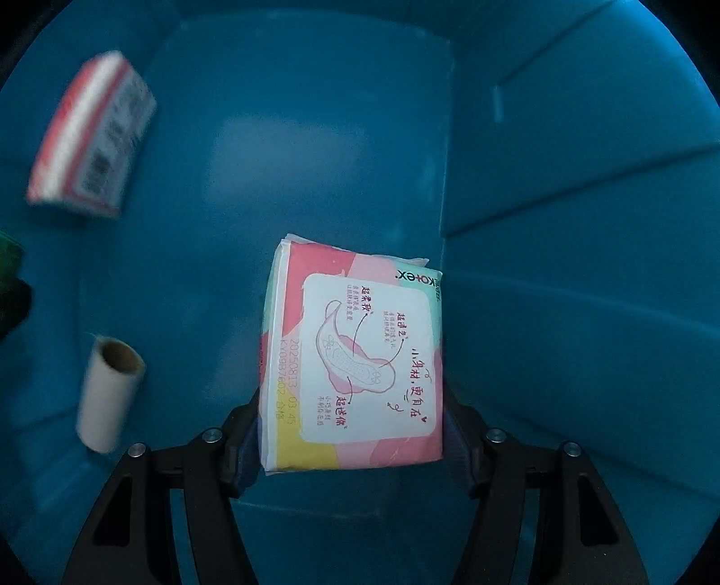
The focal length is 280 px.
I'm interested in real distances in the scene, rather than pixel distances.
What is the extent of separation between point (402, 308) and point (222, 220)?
10.6cm

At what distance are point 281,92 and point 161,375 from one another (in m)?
0.19

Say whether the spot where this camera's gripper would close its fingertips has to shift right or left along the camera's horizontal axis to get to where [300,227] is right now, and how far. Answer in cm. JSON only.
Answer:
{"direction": "left", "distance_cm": 3.1}

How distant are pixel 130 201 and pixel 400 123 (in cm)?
17.4

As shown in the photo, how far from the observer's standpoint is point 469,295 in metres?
0.13

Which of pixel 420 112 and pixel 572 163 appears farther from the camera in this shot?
pixel 420 112

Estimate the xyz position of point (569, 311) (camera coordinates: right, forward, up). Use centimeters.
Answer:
(7.5, 7.7, -0.3)

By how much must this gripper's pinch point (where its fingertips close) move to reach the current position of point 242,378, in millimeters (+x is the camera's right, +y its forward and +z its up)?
(-65, 10, -5)

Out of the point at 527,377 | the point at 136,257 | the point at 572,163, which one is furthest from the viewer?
the point at 136,257

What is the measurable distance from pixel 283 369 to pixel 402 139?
0.473ft

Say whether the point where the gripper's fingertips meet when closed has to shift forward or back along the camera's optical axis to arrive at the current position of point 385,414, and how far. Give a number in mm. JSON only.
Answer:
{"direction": "back", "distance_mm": 44}

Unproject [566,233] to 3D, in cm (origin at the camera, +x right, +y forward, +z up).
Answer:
(7.6, 7.7, 2.6)

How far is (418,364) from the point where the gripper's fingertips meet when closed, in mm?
44

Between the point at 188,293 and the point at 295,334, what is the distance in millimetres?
88

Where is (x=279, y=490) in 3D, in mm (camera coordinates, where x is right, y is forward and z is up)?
(-53, 150, -126)

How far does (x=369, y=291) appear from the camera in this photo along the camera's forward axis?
0.10 meters

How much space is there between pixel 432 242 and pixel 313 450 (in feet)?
0.41

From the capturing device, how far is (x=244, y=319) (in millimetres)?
137

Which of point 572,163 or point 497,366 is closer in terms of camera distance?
point 572,163

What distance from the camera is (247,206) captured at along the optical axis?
0.13m

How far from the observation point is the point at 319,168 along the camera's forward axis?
0.453 feet

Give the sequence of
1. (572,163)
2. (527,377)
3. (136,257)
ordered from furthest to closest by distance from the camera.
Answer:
(136,257), (527,377), (572,163)

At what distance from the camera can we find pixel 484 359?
11.8 cm

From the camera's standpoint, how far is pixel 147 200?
4.72 inches

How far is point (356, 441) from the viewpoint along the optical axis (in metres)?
0.08

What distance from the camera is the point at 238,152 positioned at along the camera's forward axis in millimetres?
128
